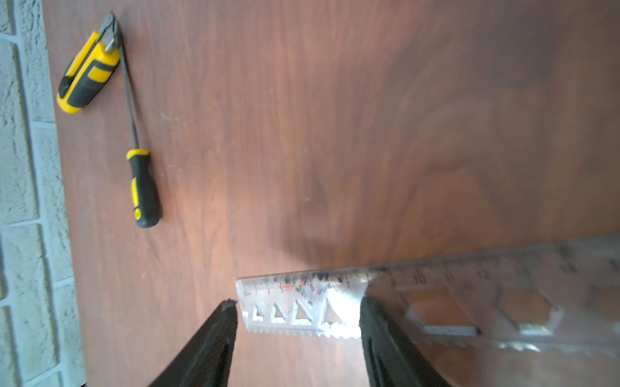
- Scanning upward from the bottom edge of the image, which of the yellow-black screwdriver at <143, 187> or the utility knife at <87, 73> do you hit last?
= the utility knife
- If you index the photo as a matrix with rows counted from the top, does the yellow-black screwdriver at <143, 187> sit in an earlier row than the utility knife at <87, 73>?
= no
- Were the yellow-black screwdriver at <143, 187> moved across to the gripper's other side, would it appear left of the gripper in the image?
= no
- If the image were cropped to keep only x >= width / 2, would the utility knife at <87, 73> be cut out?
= yes
